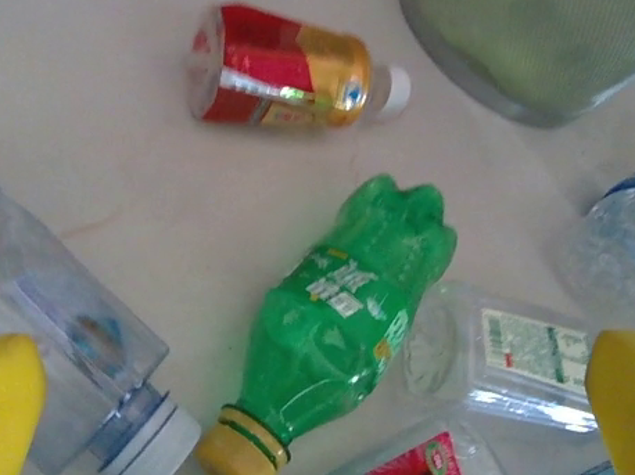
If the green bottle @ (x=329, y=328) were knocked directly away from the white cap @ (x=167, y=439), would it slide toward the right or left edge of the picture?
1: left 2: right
2: right
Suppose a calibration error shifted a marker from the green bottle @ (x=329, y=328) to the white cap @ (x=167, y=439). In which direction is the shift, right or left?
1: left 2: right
1: left
